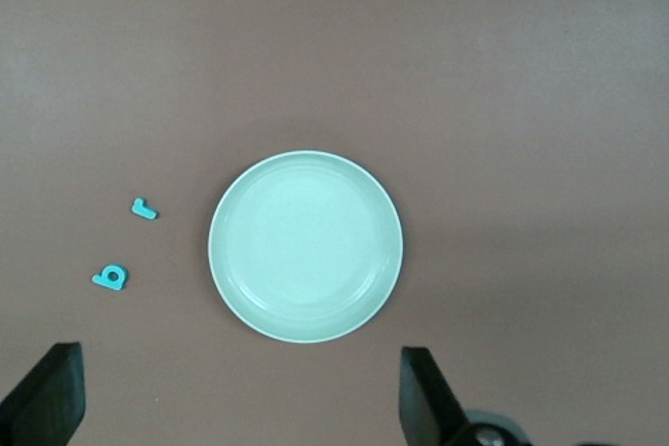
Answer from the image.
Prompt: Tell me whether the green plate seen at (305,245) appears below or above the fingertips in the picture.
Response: above

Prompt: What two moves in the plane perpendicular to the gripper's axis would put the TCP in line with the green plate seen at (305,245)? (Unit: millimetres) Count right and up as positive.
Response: [+40, -75]

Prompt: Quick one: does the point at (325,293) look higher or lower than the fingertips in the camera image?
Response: higher

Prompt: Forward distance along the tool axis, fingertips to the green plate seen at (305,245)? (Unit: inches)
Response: 16

